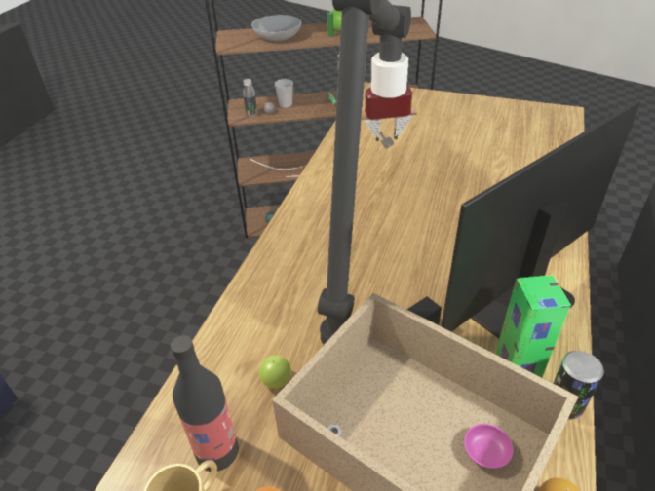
estimated depth of the mug at (181, 477) = 34.1 inches
the box at (533, 322) camera range = 36.4 inches
estimated 3D distance, the can at (579, 378) to the box at (533, 322) = 4.6 inches
farther target (the monitor at (529, 222), the point at (288, 82)) = the point at (288, 82)
